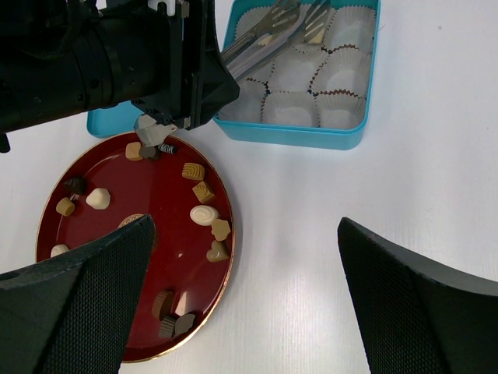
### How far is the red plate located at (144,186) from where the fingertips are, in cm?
approx 32.6 centimetres

